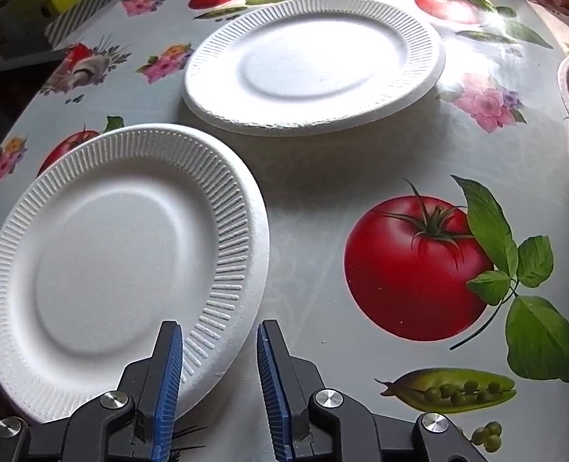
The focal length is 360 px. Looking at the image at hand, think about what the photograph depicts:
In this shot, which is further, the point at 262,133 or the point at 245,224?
the point at 262,133

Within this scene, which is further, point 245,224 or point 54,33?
point 54,33

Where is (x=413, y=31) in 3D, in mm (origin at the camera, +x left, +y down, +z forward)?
(-93, -132, 201)

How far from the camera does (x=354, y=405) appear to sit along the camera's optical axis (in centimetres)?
7.6

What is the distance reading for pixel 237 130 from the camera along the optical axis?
181 millimetres

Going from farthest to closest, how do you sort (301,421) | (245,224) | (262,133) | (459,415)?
(262,133) → (245,224) → (459,415) → (301,421)

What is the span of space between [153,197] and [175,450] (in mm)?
126

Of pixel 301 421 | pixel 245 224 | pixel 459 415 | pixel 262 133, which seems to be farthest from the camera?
pixel 262 133

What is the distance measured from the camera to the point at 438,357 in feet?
0.409

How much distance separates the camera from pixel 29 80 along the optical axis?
71.6 cm

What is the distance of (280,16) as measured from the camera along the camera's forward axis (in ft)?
0.831

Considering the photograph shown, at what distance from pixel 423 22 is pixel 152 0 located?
333 millimetres

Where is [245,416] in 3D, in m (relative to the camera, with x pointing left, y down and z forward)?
(0.013, 0.073, 0.125)

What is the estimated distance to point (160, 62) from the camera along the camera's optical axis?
0.888 ft

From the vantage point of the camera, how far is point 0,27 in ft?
1.384

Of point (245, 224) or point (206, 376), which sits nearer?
point (206, 376)

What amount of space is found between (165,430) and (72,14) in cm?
57.9

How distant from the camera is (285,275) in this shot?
15.3 cm

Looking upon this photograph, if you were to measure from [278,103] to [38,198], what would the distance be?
0.529ft

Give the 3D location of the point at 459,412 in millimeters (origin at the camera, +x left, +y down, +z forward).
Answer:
(-71, 68, 112)

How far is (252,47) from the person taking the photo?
24.2 cm

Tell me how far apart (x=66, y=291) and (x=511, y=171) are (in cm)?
24.6

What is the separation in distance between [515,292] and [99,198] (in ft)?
0.729
